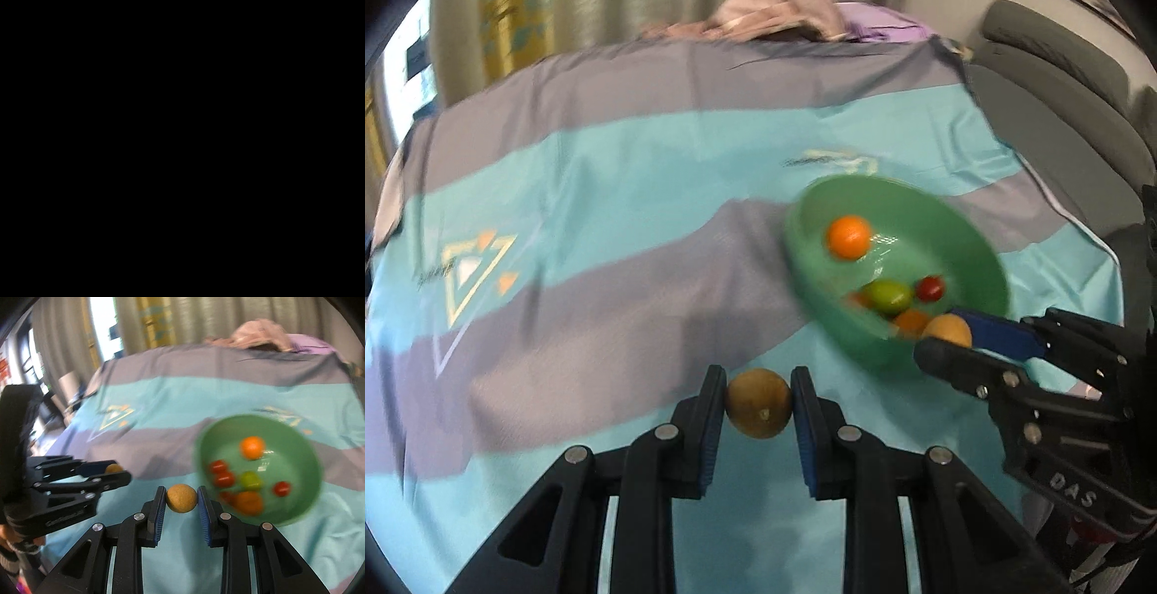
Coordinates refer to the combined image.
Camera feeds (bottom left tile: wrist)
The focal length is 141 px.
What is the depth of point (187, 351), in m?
0.44
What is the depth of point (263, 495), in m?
0.20
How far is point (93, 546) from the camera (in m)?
0.05
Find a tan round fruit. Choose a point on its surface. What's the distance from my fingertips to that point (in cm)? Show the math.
Where the fingertips would meet: pixel (182, 492), depth: about 12.9 cm
Tan round fruit: pixel (181, 498), depth: about 10.7 cm
Ahead = object depth - fingertip depth = 10.7 - 12.9 = -2.2 cm
Right of the fingertips: about -0.1 cm
Down from the fingertips: about -0.1 cm
Straight-line distance = sqrt(ahead^2 + right^2 + down^2) = sqrt((-2.2)^2 + (-0.1)^2 + (-0.1)^2) = 2.2 cm
